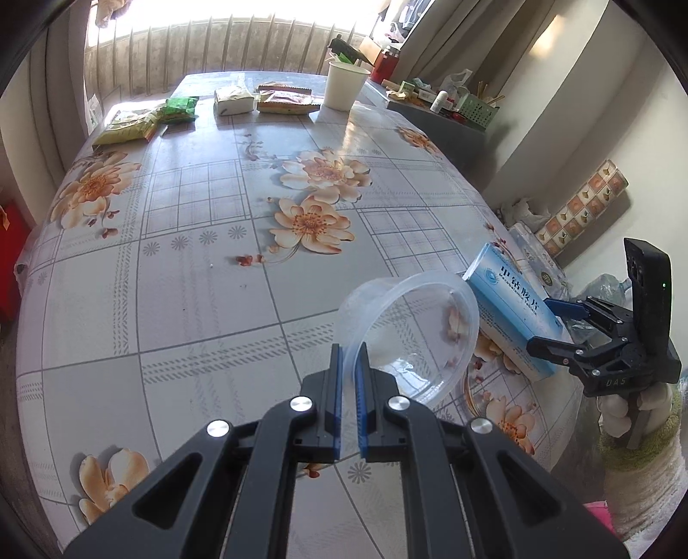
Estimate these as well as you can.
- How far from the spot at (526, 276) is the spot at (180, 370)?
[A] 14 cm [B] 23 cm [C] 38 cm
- C
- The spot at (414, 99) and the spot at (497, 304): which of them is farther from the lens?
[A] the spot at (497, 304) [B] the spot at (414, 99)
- B
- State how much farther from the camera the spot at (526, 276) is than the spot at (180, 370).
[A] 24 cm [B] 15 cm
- B
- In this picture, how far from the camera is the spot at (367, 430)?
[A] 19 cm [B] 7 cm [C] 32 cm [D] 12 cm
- B
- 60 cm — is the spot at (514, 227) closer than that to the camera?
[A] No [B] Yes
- A
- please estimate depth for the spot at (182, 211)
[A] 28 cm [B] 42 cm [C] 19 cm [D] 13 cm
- C
